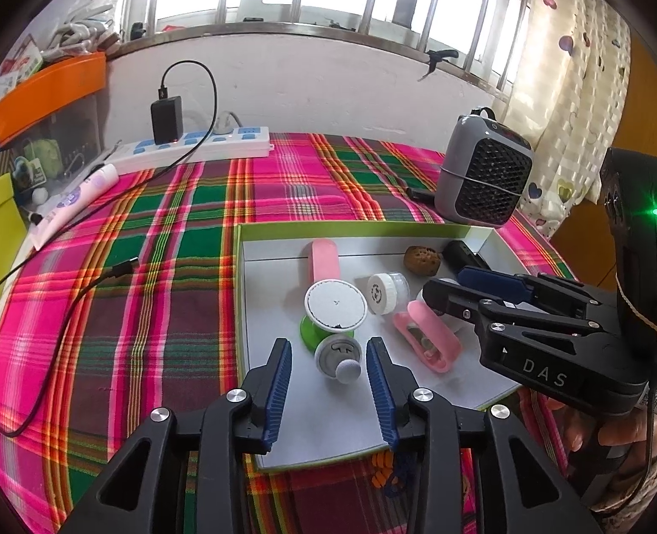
sensor-to-spot at x=444, y=165 distance - 25.3 centimeters
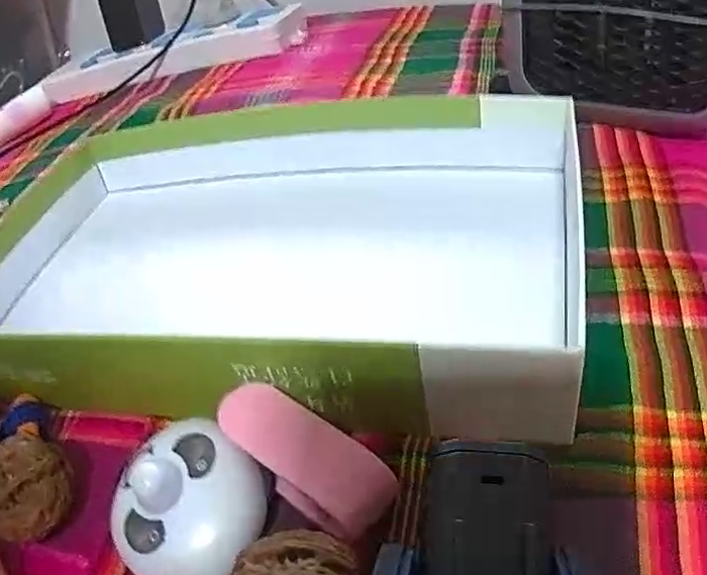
sensor-to-spot at x=337, y=73 distance - 40.5 centimeters
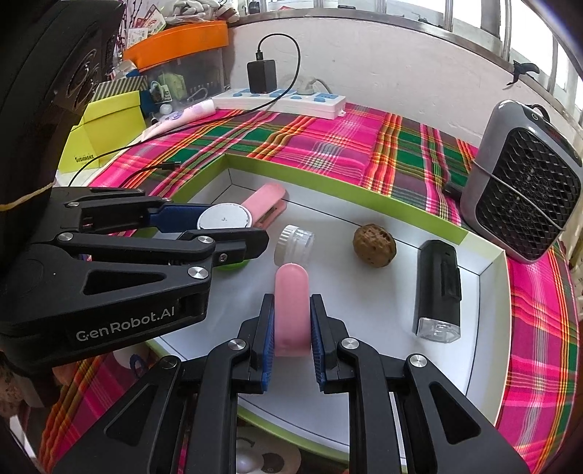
sensor-to-spot at x=136, y=146 distance - 30.2 centimeters
